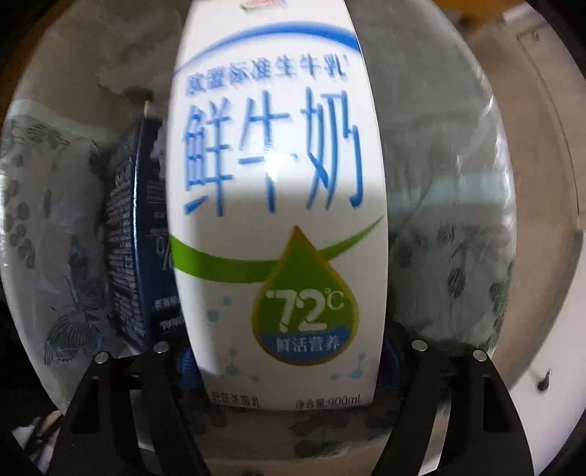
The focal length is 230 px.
The camera sees the surface at (255, 326) at a depth of 2.6 inches.
The photo places the surface at (434, 149) at a depth of 3.1 inches.
The z-distance from the camera to the surface at (266, 96) is 2.2 inches.
From the lens, the surface at (414, 203) is about 3.8 inches away.
